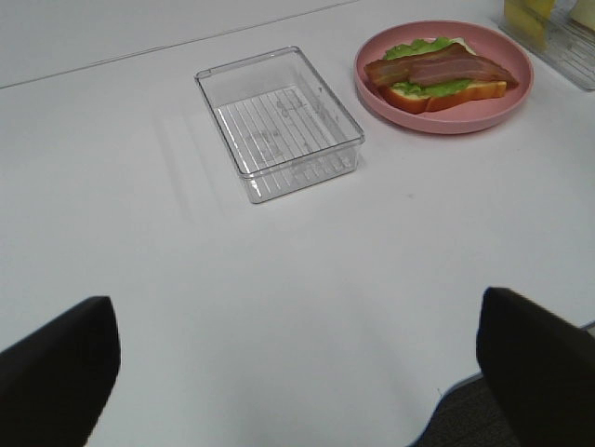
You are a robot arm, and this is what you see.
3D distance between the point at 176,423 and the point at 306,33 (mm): 550
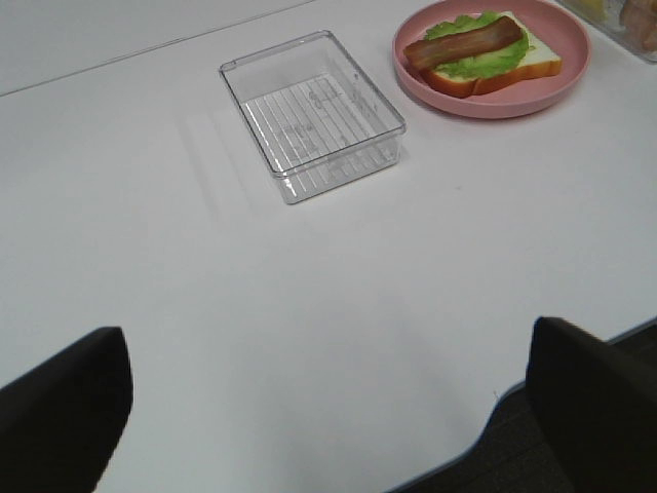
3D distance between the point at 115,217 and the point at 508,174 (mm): 379
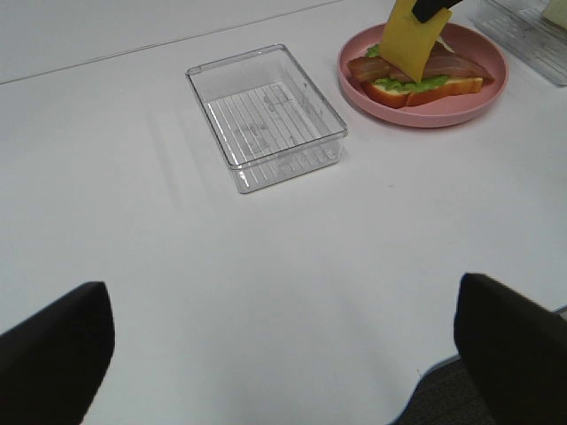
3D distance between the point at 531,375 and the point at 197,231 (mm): 379
